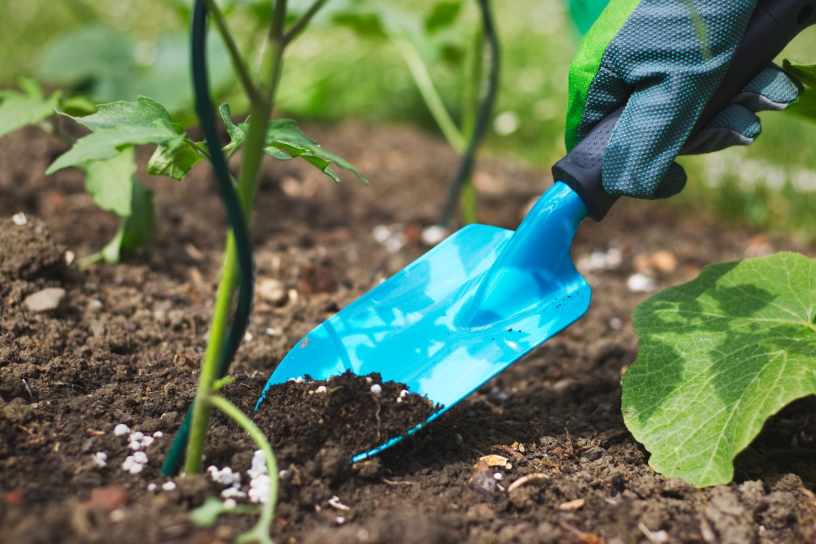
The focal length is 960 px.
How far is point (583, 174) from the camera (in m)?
0.45
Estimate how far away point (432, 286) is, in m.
0.48
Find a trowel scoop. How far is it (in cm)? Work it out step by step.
Location: (457, 310)
Edges: (258, 401), (584, 215)
Apparent span = sqrt((584 - 258)^2 + (401 - 215)^2) = 375 px
Actual span: about 18.1 cm
Distance from the camera = focal length * actual span / apparent span = 960 * 18.1 / 375 = 46.3 cm
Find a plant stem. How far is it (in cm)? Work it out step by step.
Location: (212, 360)
Edges: (191, 473), (232, 233)
Apparent span = sqrt((232 - 191)^2 + (473 - 233)^2) = 243 px
Actual span: about 9.2 cm
Distance from the camera = focal length * actual span / apparent span = 960 * 9.2 / 243 = 36.3 cm
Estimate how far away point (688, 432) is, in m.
0.42
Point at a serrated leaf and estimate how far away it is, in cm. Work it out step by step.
Location: (119, 132)
Edges: (45, 171), (168, 115)
Apparent span = sqrt((168 - 45)^2 + (171 - 115)^2) = 135 px
Actual span: about 5.1 cm
Distance from the camera = focal length * actual span / apparent span = 960 * 5.1 / 135 = 36.3 cm
